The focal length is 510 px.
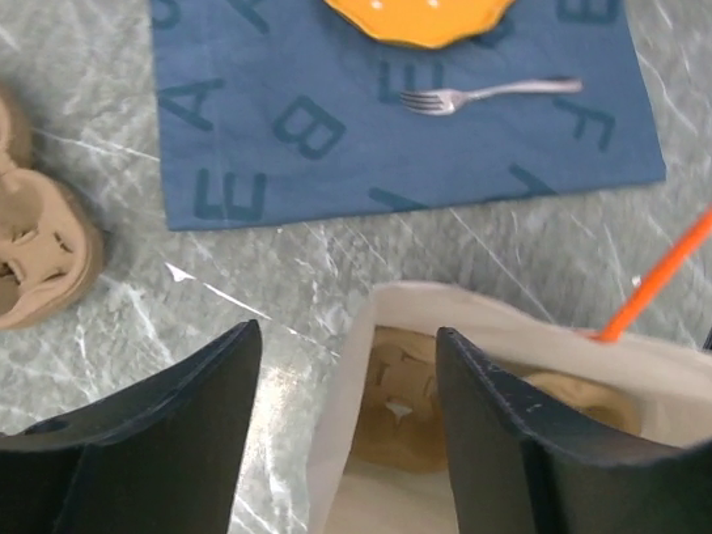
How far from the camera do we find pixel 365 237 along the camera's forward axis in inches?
17.02

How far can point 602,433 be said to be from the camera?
74 mm

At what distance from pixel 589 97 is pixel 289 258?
0.30 m

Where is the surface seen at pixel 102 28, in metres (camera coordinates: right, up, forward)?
(-0.226, 0.213, 0.462)

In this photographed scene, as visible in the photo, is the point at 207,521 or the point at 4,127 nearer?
the point at 207,521

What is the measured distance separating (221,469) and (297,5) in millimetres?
444

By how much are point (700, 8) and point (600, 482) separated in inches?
22.85

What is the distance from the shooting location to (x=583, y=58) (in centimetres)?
45.6

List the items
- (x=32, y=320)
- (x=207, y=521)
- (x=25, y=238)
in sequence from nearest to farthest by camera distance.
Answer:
(x=207, y=521) < (x=32, y=320) < (x=25, y=238)

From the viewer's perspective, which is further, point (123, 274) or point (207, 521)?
point (123, 274)

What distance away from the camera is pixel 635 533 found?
0.04 m

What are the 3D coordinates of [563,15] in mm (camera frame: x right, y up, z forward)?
(189, 229, 463)

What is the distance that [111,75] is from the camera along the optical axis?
45.5cm

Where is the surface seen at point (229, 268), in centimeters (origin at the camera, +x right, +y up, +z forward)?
(-10.4, -0.2, 42.8)

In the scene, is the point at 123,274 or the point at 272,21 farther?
the point at 272,21

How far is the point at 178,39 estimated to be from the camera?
0.46 m

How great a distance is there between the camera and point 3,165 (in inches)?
14.98

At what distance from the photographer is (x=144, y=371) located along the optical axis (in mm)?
414

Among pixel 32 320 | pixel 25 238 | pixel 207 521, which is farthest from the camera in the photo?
pixel 25 238

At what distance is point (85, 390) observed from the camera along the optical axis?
411 millimetres

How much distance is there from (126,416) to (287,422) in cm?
34.1

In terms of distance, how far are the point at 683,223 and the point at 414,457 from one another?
0.31 metres
